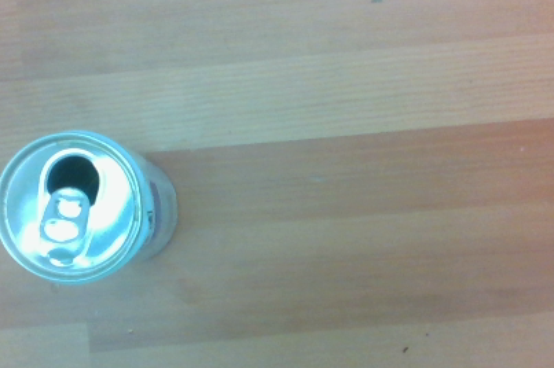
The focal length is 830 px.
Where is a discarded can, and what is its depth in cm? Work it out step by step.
Position in the image: (85, 206)
Opposite edges: (52, 135), (112, 270)
Size in the image = sqrt((112 - 52)^2 + (270 - 135)^2) = 148 px
True size ≈ 5.5 cm
Depth = focal length * true size / size in the image = 830 * 5.5 / 148 = 30.8 cm
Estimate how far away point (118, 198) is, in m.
0.302
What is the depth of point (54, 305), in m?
0.440
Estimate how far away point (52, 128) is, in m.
0.443
